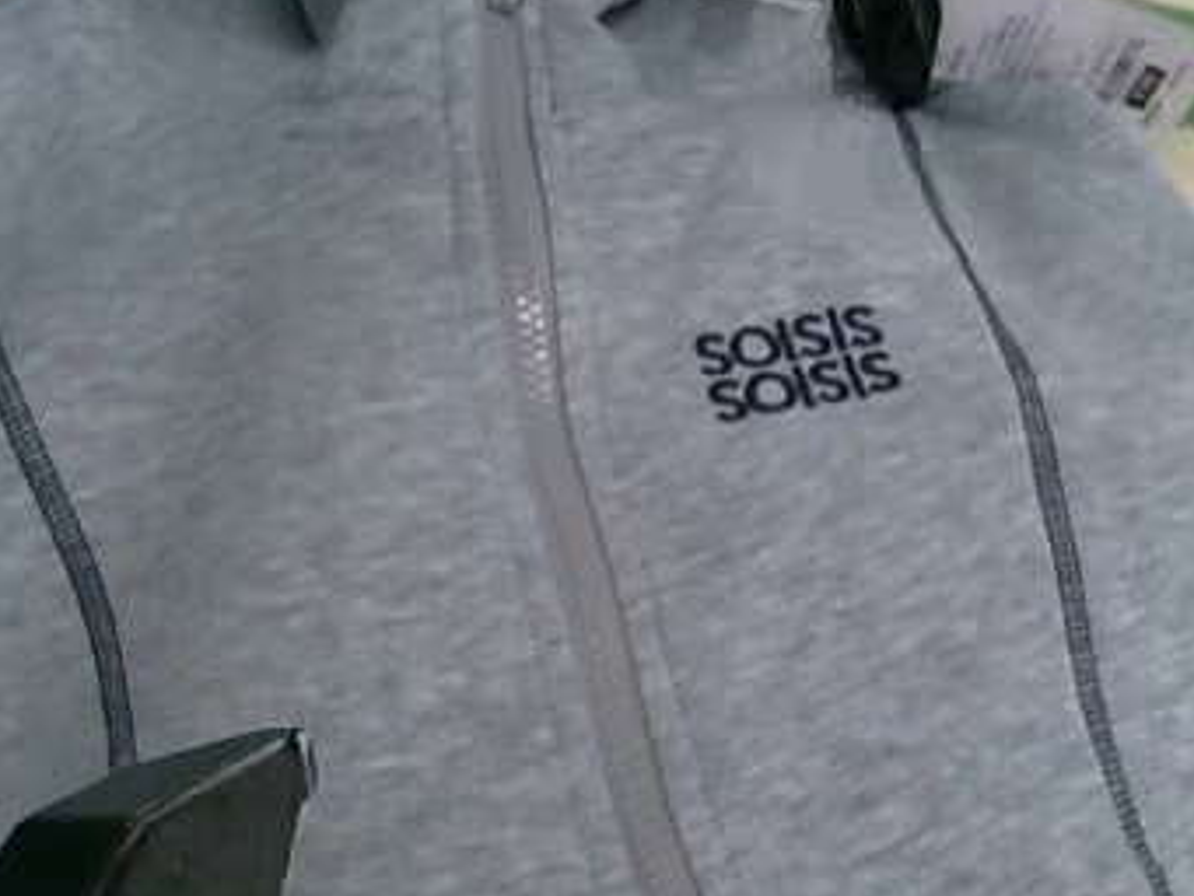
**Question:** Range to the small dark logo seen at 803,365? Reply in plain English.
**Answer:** The small dark logo seen at 803,365 is at a depth of 0.287 m.

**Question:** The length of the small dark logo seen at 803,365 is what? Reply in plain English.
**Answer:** Based on the photo, the length of the small dark logo seen at 803,365 is estimated at 0.040 m.

